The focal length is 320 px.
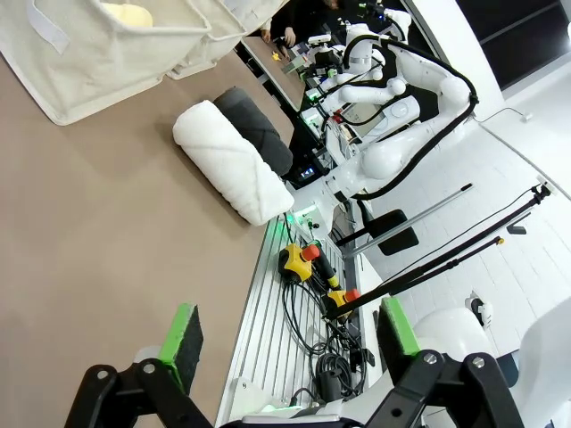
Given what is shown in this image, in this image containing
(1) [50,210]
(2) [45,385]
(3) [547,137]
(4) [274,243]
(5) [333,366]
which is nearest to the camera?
(2) [45,385]

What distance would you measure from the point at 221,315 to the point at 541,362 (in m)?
0.376

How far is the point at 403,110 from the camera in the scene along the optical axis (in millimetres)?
3884

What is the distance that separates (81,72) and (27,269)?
7.77 inches

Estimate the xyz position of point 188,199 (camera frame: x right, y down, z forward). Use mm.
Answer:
(-131, -27, 427)

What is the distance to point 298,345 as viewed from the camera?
0.721 metres

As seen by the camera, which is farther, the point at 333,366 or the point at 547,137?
the point at 547,137

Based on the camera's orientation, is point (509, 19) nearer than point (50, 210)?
No

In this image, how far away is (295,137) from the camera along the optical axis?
2.040 meters

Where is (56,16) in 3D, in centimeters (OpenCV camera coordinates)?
(-22.4, -19.9, 21.3)

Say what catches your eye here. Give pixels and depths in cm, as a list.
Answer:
- grey towel (254, 127): 61.6 cm
- white towel (230, 160): 45.9 cm

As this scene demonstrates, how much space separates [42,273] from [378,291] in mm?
705

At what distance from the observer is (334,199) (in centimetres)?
104.1

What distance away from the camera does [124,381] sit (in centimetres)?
8.8

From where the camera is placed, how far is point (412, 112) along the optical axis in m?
3.878

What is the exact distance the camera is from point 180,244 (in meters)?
0.373

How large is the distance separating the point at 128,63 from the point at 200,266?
0.254 meters

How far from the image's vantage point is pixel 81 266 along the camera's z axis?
24.7cm
